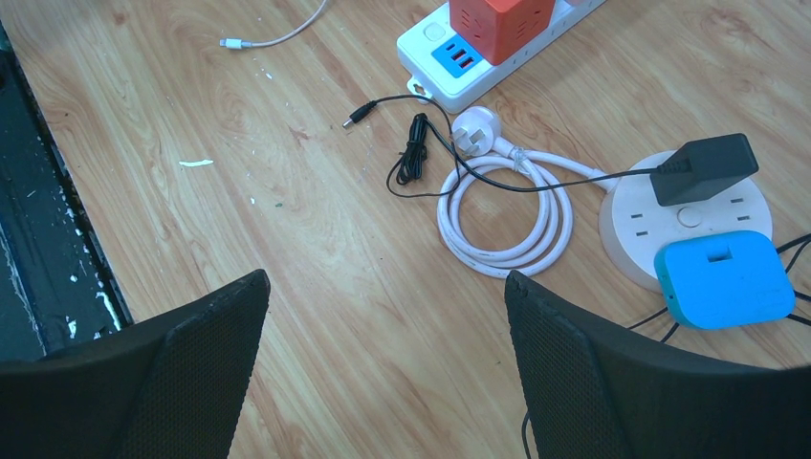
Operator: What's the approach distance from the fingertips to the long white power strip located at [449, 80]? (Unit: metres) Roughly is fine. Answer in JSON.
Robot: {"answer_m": 0.22}
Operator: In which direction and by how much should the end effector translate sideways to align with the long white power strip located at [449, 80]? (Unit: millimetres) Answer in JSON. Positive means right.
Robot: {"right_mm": 43}
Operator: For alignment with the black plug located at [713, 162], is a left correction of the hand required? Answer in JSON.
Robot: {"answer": false}
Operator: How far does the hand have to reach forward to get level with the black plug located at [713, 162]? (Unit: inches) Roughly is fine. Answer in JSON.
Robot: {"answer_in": 4}
